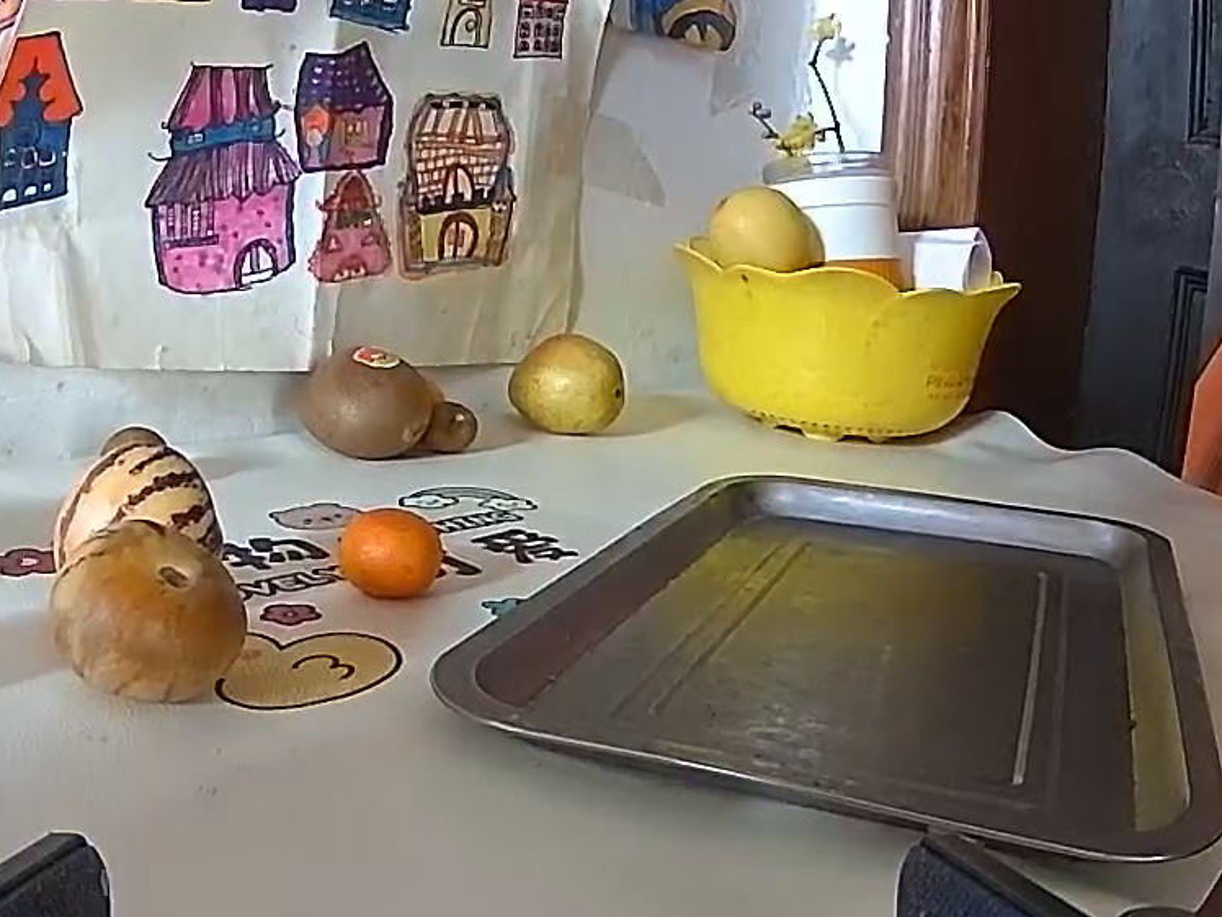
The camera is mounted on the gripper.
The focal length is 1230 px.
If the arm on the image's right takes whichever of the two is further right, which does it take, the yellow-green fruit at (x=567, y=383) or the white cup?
the white cup
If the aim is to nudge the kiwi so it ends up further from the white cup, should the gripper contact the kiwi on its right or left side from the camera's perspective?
right
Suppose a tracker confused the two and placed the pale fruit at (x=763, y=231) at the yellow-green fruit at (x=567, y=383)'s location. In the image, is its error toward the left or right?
left
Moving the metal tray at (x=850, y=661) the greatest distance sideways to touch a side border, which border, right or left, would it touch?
left
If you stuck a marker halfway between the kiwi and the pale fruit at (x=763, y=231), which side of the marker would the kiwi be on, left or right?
left
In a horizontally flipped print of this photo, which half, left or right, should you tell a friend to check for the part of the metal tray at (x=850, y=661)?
left
